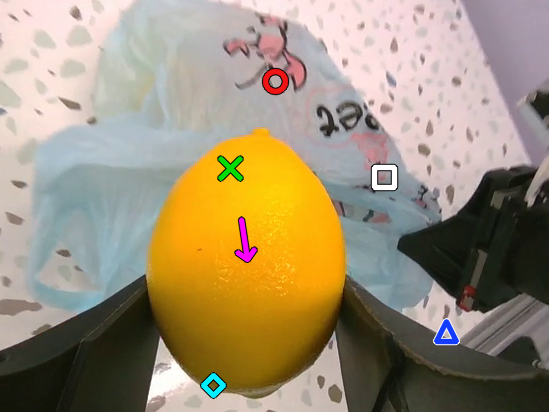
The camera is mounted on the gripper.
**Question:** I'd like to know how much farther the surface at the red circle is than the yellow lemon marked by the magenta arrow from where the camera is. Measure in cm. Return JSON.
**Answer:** {"value_cm": 17.6}

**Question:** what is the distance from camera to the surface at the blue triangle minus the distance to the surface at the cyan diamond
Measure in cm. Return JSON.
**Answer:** {"value_cm": 34.0}

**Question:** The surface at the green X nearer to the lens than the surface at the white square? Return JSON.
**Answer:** {"value": true}

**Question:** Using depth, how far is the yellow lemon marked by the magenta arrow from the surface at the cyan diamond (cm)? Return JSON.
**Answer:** {"value_cm": 4.0}

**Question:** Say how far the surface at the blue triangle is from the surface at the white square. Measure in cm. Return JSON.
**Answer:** {"value_cm": 25.9}

